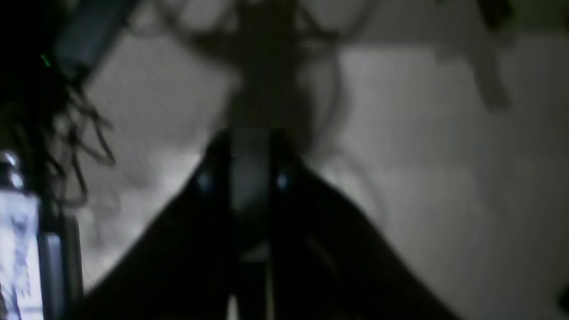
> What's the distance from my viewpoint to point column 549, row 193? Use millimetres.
around 816 millimeters
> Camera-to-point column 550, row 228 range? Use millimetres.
around 826 millimeters
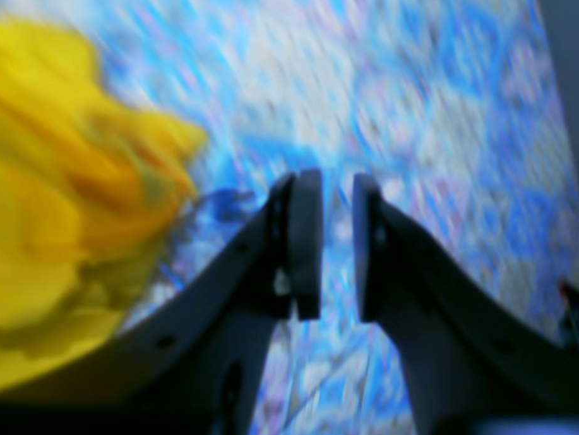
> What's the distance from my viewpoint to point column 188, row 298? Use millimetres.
around 72 millimeters
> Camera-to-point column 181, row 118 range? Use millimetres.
around 225 millimeters
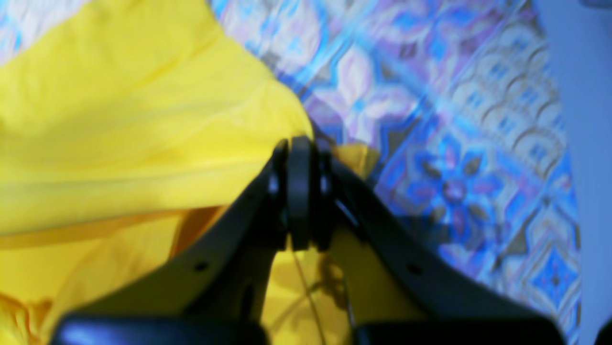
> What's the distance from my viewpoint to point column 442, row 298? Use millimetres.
around 49 millimeters
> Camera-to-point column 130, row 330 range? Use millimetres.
around 37 millimeters
